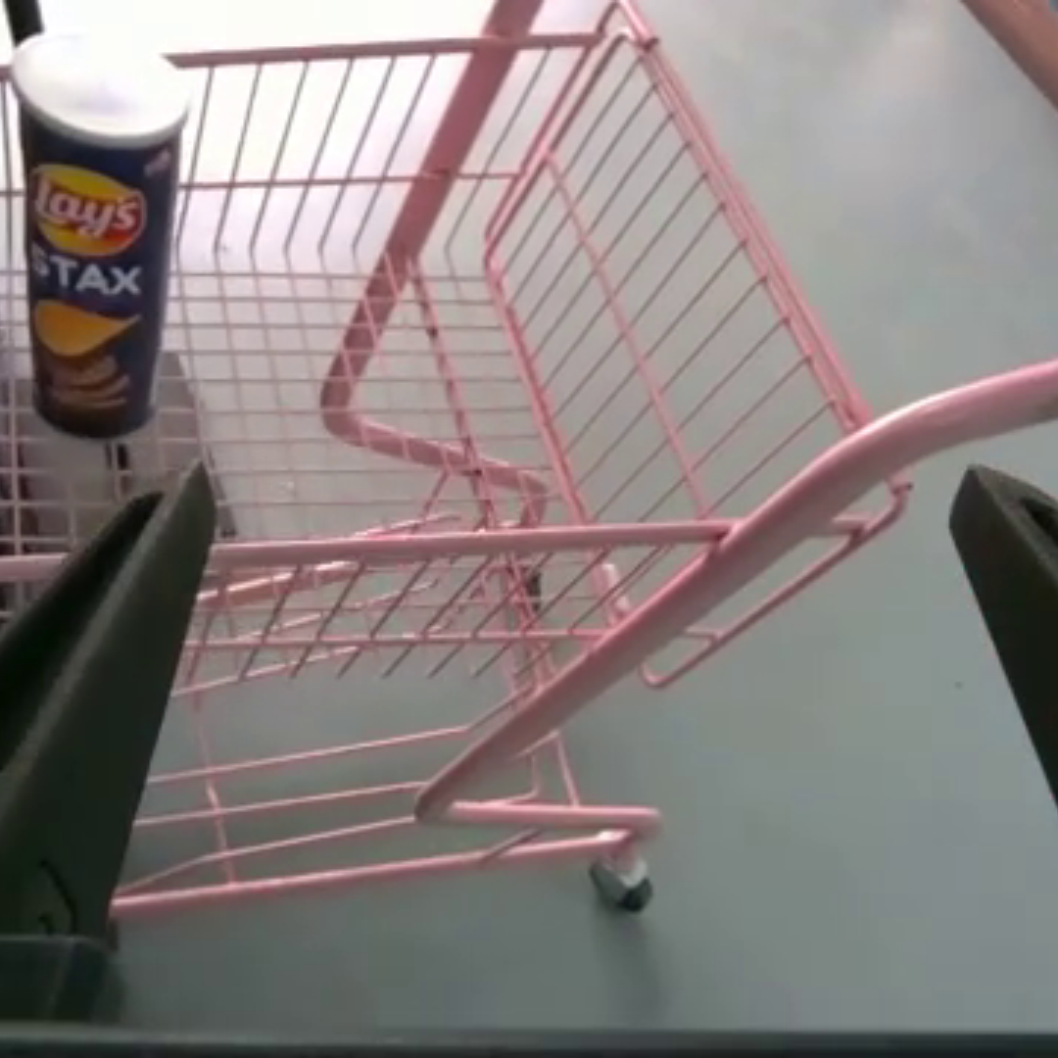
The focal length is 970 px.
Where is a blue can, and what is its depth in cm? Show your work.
Pixel: (101, 92)
Edges: (27, 236), (171, 236)
Apparent size = 171 − 27 = 144 px
Real size ≈ 6.0 cm
Depth = focal length × real size / apparent size = 970 × 6.0 / 144 = 40.4 cm
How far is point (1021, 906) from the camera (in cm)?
120.7
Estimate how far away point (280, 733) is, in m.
1.057
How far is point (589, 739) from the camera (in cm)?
117.6
